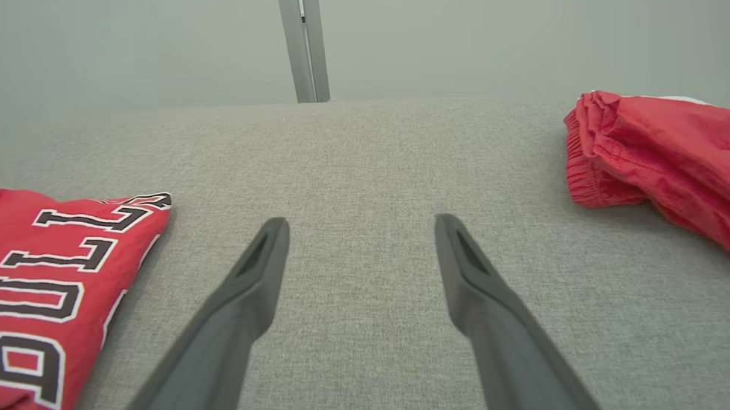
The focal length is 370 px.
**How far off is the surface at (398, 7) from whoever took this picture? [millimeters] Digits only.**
670

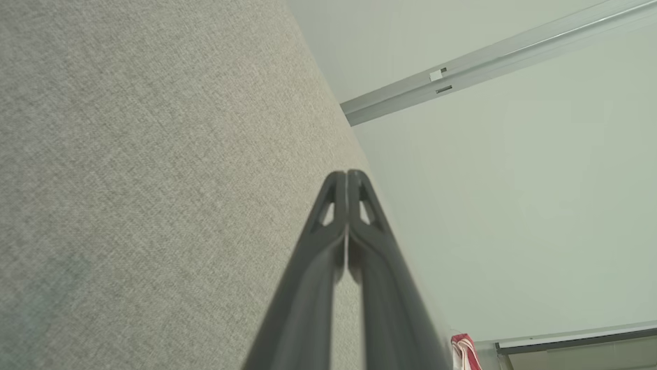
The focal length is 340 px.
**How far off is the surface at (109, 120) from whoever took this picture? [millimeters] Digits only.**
153

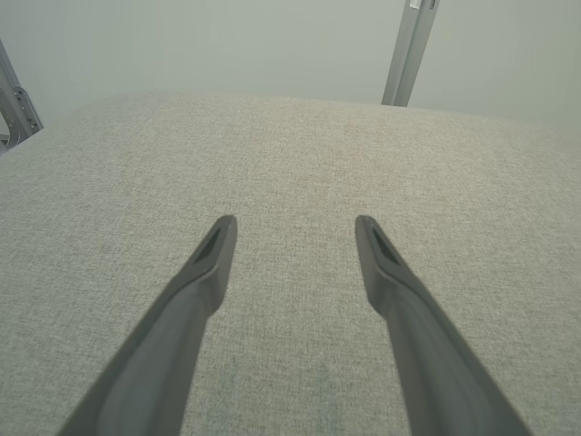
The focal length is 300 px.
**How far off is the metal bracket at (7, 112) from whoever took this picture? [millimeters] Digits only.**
758

